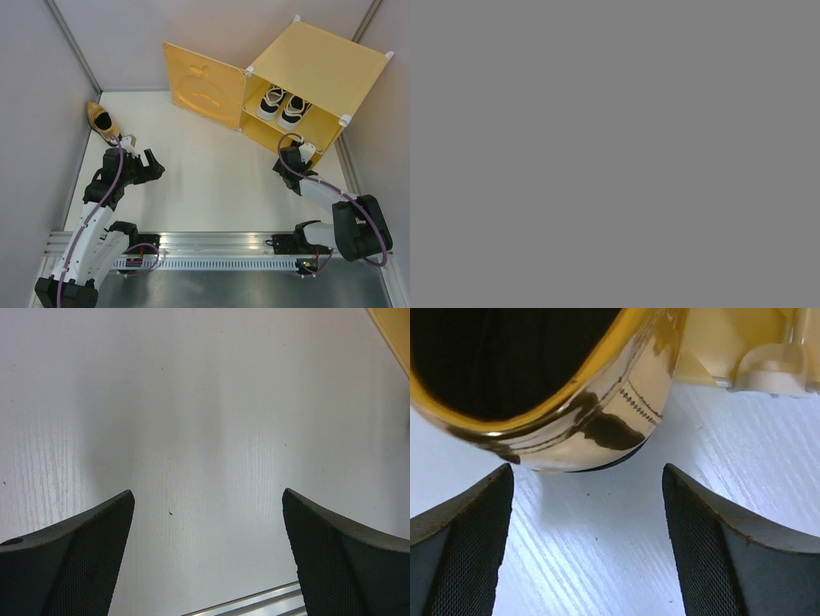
Q1. Is the separation between the white corner connector at <770, 373> and the tool tip below 0.04 m? (yes/no)
A1. No

